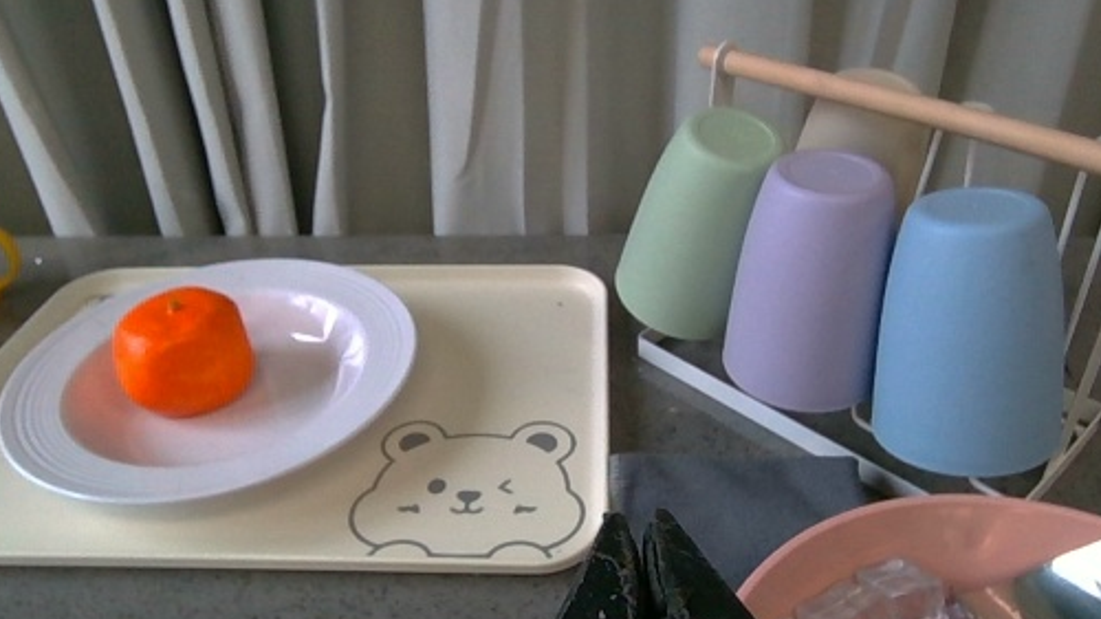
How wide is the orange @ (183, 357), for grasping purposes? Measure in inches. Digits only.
2.7

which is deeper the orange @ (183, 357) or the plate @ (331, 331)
plate

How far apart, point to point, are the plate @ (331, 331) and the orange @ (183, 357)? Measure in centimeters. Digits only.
10.3

